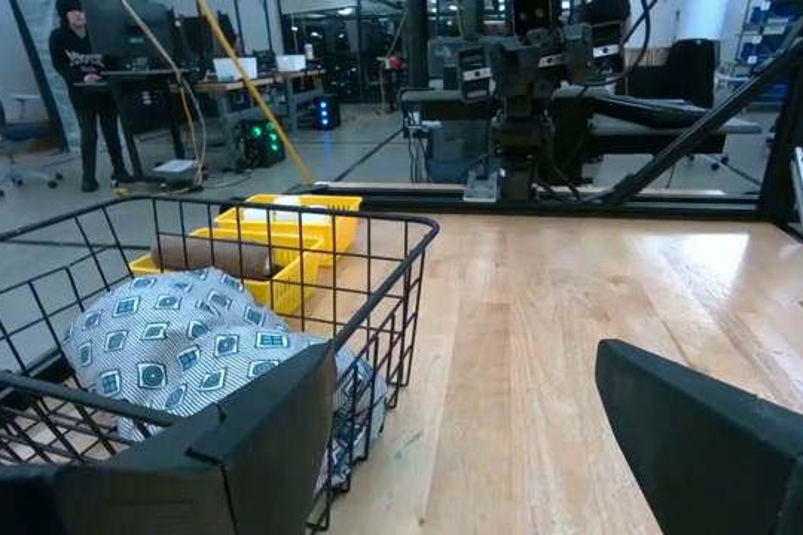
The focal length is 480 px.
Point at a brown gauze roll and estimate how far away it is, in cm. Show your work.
Pixel: (235, 254)
Opposite edges: (152, 250), (272, 263)
Span in the image = √((272 − 152)² + (263 − 250)²) = 121 px
Physical span ≈ 11.0 cm
Distance from the camera = focal length × physical span ÷ span in the image = 480 × 11.0 ÷ 121 = 43.6 cm
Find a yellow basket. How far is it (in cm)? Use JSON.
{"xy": [286, 292], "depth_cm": 46.3}
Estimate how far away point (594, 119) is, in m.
1.214
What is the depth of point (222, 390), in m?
0.264
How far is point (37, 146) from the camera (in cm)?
488.4
